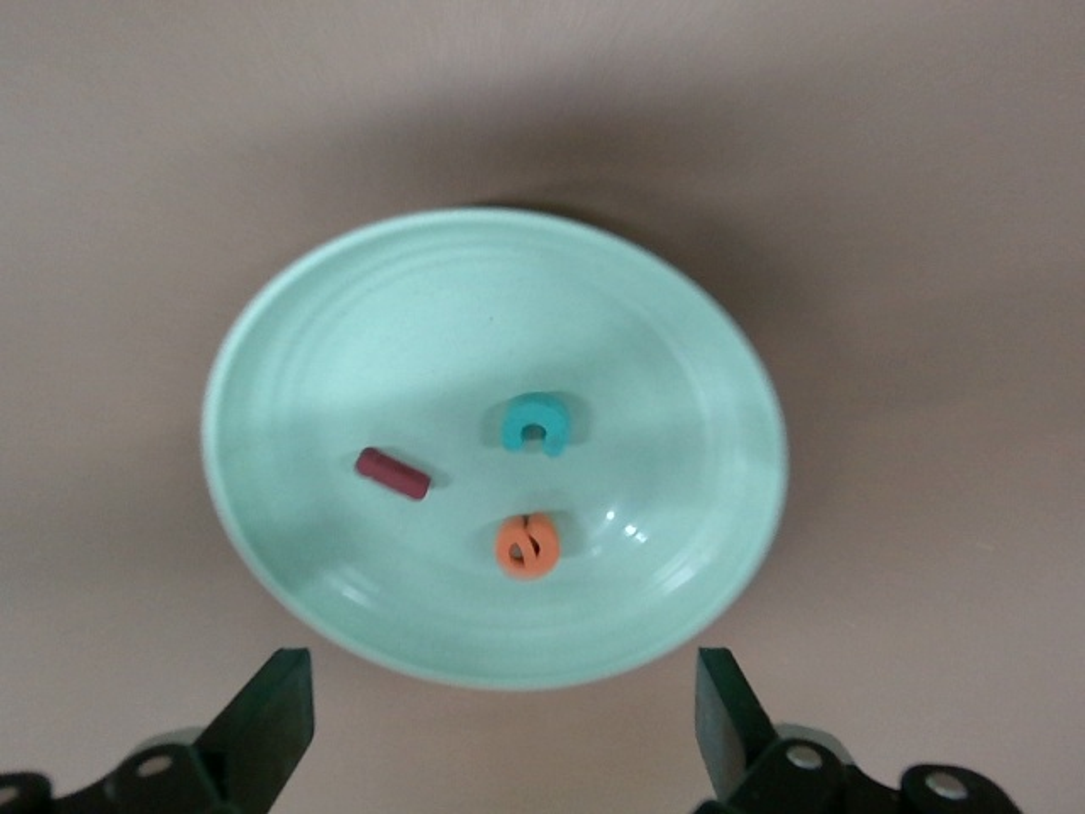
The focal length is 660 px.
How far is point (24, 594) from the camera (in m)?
0.297
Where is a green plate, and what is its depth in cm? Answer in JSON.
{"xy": [394, 343], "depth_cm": 22.4}
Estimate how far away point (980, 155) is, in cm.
19.5
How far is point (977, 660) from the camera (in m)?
0.300
